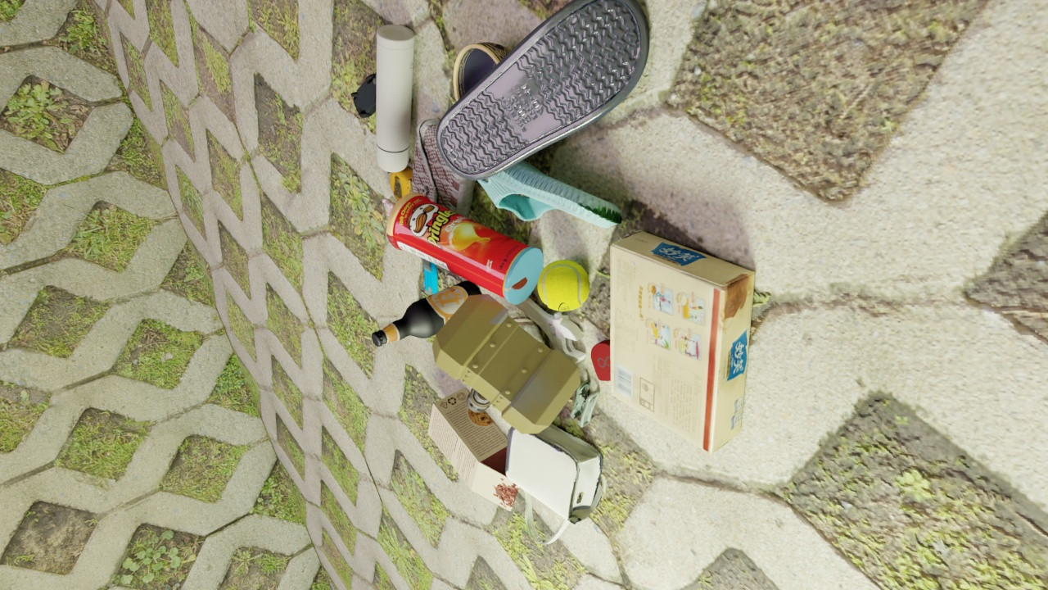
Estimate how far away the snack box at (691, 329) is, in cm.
82.2
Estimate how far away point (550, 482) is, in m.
1.091
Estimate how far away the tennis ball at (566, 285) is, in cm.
94.0
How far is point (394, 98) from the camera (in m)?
1.098
